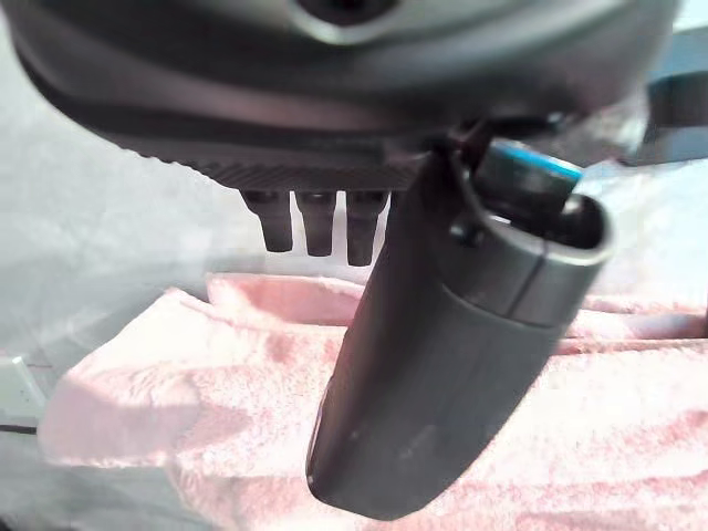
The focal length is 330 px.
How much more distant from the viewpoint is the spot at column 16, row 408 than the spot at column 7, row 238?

around 120 millimetres

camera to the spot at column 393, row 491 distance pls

around 73 millimetres

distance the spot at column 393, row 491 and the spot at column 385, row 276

around 49 millimetres

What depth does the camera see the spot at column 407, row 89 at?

around 43 millimetres

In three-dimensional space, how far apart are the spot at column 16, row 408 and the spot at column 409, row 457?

around 580 millimetres

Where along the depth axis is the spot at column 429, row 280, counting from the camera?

around 51 millimetres

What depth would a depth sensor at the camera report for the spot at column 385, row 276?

around 61 millimetres

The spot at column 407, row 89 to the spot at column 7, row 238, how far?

around 410 millimetres

